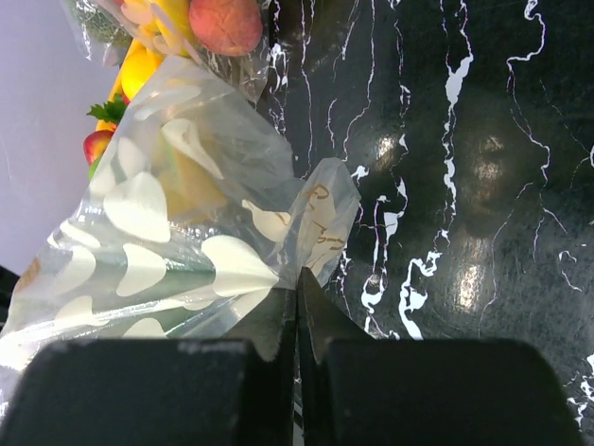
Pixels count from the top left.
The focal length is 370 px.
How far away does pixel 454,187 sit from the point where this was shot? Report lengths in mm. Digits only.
241
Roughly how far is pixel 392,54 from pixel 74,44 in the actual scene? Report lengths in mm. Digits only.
715
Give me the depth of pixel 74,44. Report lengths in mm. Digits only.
718
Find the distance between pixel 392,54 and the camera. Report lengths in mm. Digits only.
258
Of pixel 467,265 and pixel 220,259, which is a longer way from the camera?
pixel 467,265
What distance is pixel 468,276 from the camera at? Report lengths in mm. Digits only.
246
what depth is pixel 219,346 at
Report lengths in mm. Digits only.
34
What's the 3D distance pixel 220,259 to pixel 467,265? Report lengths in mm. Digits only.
179
